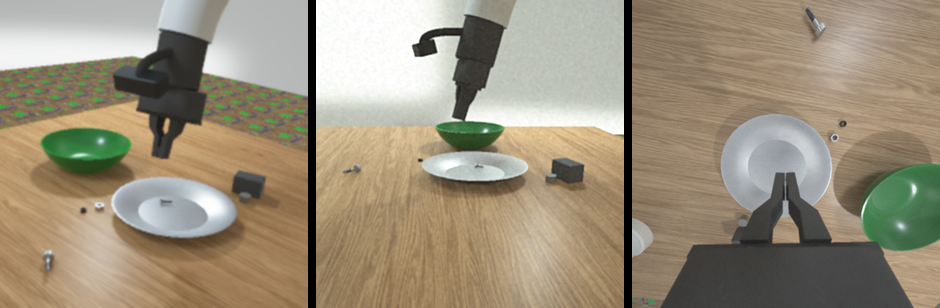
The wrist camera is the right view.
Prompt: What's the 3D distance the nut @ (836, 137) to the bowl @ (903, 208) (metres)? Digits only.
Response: 0.205

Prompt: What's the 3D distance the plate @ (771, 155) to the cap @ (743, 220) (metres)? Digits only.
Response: 0.149

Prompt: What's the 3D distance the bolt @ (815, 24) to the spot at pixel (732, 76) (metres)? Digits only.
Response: 0.136

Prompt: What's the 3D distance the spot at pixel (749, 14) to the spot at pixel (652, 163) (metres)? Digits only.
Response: 0.295

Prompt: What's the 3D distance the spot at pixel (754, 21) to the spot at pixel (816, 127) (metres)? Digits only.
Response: 0.173

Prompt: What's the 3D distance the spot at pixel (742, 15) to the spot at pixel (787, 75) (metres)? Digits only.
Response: 0.095

